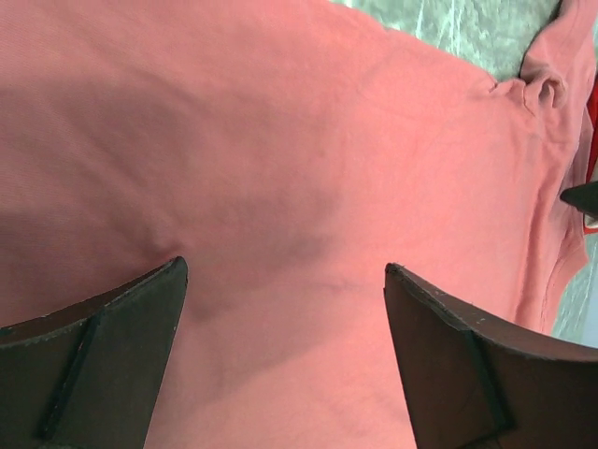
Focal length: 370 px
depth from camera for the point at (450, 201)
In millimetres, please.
279 millimetres
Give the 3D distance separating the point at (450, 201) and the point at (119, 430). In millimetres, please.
256 millimetres
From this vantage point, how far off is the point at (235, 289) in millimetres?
173 millimetres
